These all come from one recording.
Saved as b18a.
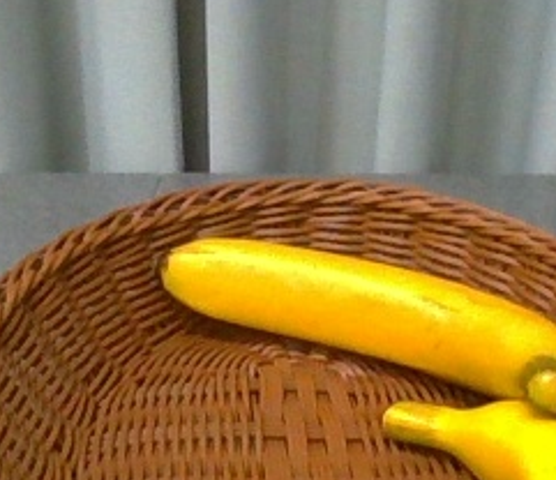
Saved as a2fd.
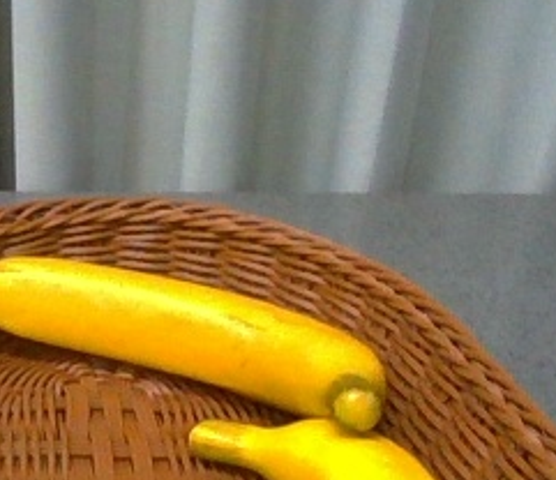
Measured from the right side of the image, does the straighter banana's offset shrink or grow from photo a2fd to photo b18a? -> shrink
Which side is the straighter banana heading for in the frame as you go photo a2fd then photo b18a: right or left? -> right
